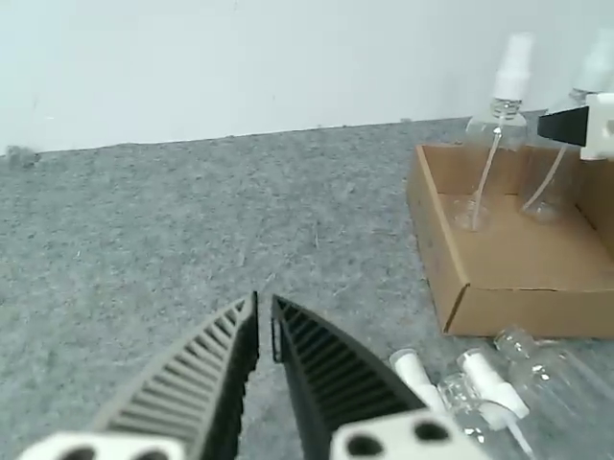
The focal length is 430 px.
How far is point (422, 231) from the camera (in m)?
0.349
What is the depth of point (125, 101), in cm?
48.0
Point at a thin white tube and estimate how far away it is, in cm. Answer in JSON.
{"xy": [561, 152], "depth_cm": 37.8}
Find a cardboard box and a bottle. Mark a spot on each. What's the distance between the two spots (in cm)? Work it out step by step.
Cardboard box: at (528, 273), depth: about 35.2 cm
Bottle: at (497, 129), depth: about 33.3 cm
Gap in the image plane: about 11.7 cm
Depth gap = 35.2 - 33.3 = 1.9 cm
Total distance = sqrt(gap in the image plane^2 + depth gap^2) = sqrt(11.7^2 + 1.9^2) = 11.9 cm
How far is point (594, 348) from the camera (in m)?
0.286
